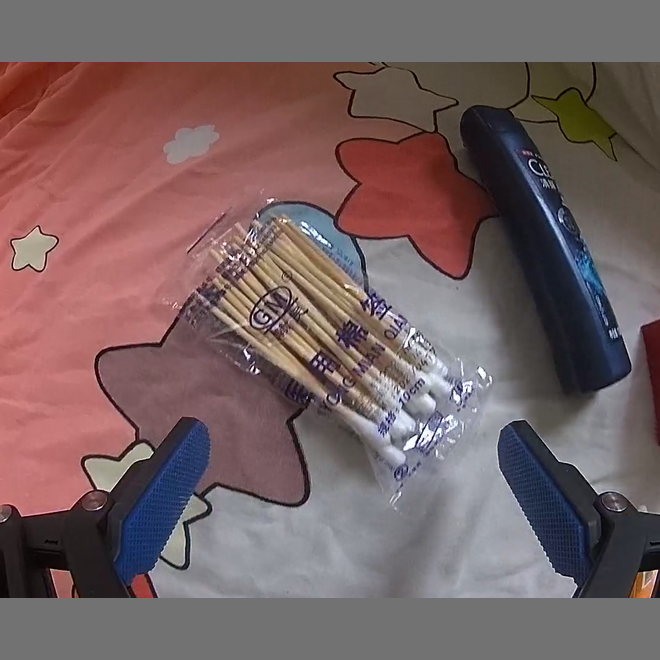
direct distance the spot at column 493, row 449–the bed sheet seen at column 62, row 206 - 234 millimeters
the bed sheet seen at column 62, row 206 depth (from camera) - 154 millimeters
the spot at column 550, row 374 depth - 141 millimeters
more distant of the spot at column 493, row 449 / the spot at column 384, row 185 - the spot at column 384, row 185
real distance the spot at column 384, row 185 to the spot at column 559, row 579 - 200 millimeters
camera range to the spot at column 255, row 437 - 133 millimeters
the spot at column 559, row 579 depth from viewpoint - 118 millimeters
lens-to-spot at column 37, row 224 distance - 151 millimeters
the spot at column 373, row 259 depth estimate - 152 millimeters
